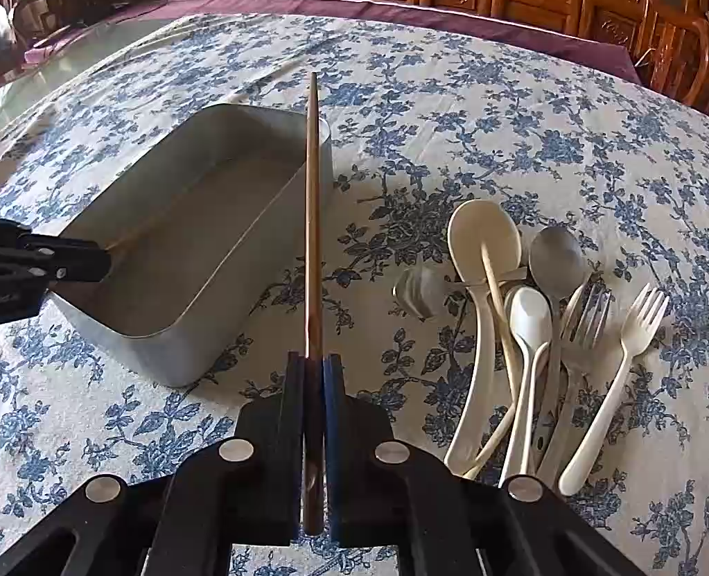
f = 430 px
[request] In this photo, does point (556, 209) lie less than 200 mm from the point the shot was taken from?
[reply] nope
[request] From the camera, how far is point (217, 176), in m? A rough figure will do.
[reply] roughly 0.34 m
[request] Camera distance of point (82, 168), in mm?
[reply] roughly 359 mm
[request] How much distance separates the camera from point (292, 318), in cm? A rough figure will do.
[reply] roughly 25 cm
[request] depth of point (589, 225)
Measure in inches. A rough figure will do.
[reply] roughly 12 in
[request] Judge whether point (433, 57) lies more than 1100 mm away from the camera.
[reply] nope
